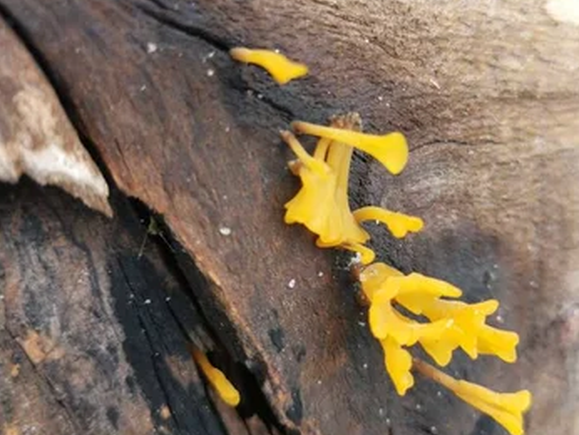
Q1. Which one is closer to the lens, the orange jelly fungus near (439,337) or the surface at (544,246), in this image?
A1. The orange jelly fungus near (439,337).

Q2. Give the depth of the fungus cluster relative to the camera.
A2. About 155 mm.

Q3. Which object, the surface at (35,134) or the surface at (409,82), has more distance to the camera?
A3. The surface at (409,82).

